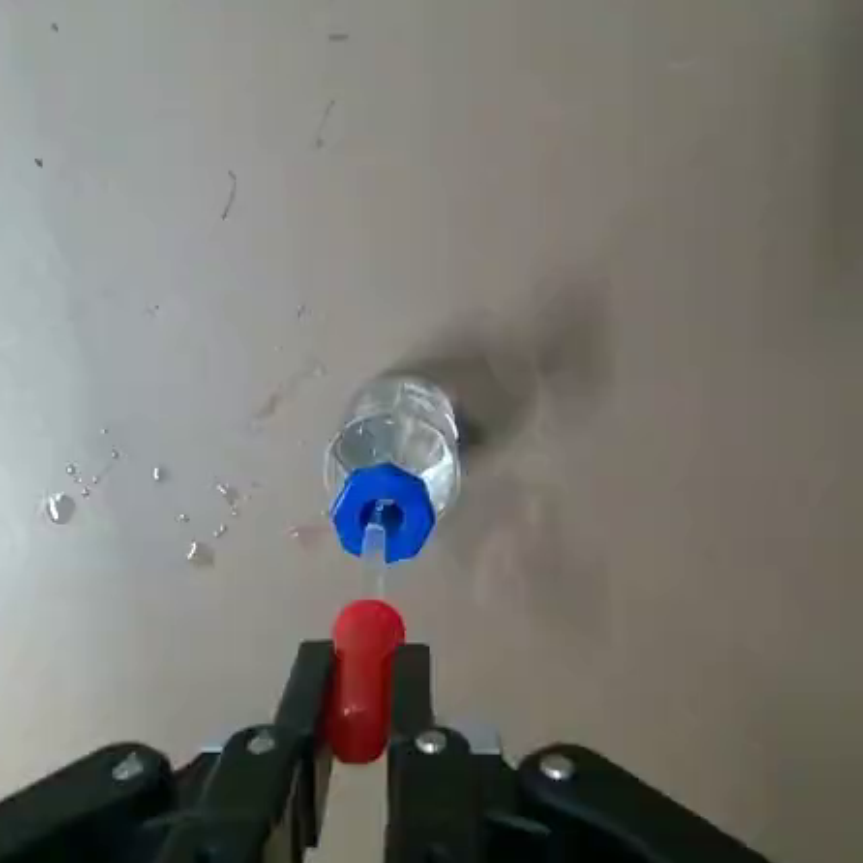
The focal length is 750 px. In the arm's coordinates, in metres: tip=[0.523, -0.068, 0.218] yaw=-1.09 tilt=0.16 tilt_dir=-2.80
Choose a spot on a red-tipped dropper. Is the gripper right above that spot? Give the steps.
Red-tipped dropper: pixel (362, 678)
Going straight down, the gripper lands at: (392, 488)
Offset right in the image ~ 0.001 m
Offset up in the image ~ 0.010 m (measured parallel to the ground, though from here the point appears below the landing spot)
Image right, in the arm's axes = (cos(yaw), sin(yaw)) = (cos(-1.09), sin(-1.09)) = (0.462, -0.887)
Image up, in the arm's axes = (-sin(yaw), cos(yaw)) = (0.887, 0.462)
Move = offset right * image right + offset up * image up = 0.001 * (0.462, -0.887) + 0.010 * (0.887, 0.462) = (0.009, 0.004) m
Goal = tip + move = (0.523, -0.068) + (0.009, 0.004) = (0.532, -0.064) m
Distance to move = sqrt(0.009**2 + 0.004**2) = 0.010 m
Lined up (within 0.02 m)? 0.010 < 0.02, so yes
